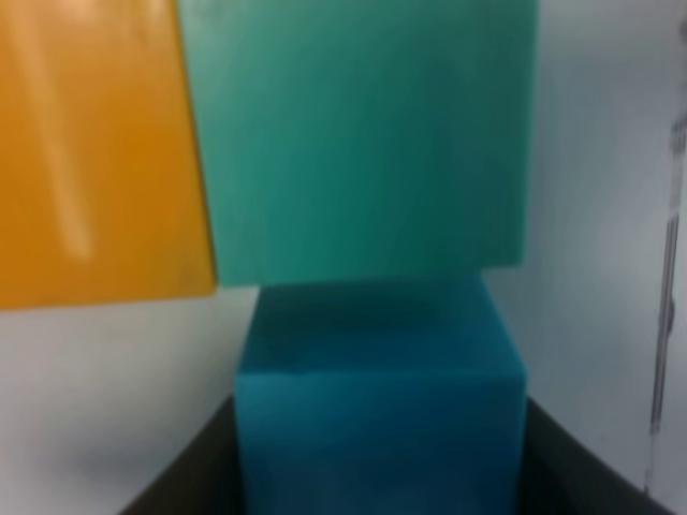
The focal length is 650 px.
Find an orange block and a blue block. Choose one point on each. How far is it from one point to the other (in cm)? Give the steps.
Orange block: at (103, 224), depth ≈ 9.7 cm
Blue block: at (380, 392), depth ≈ 9.8 cm
Gap across the image ≈ 4.8 cm
Depth gap = 9.8 - 9.7 = 0.1 cm
Straight-line distance = sqrt(gap across the image^2 + depth gap^2) = sqrt(4.8^2 + 0.1^2) = 4.8 cm
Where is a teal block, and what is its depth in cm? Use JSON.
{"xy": [363, 123], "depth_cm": 8.8}
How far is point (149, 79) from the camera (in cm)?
8.9
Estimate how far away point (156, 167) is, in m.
0.094
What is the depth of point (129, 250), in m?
0.098
